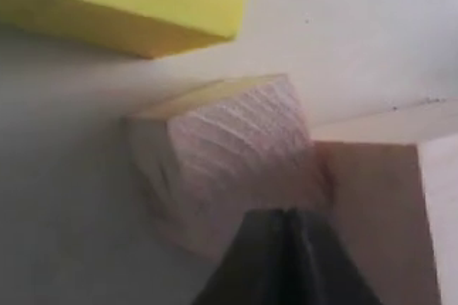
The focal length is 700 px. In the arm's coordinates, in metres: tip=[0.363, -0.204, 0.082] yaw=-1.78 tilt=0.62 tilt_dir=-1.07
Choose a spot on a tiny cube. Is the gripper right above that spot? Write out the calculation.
Tiny cube: at (224, 158)
Spot straight below the gripper: (161, 206)
Gap right in the picture: about 0.012 m
Gap up in the picture: about 0.013 m
Picture right, in the arm's axes = (cos(yaw), sin(yaw)) = (cos(-1.78), sin(-1.78)) = (-0.208, -0.978)
Picture up, in the arm's axes = (-sin(yaw), cos(yaw)) = (0.978, -0.208)
Move = gap right * picture right + gap up * picture up = 0.012 * (-0.208, -0.978) + 0.013 * (0.978, -0.208) = (0.010, -0.014) m
New position = tip + move = (0.363, -0.204) + (0.010, -0.014) = (0.373, -0.218) m
Length of the move = sqrt(0.010^2 + (-0.014)^2) = 0.017 m
Lined up (within 0.02 m)? 0.017 < 0.02, so yes
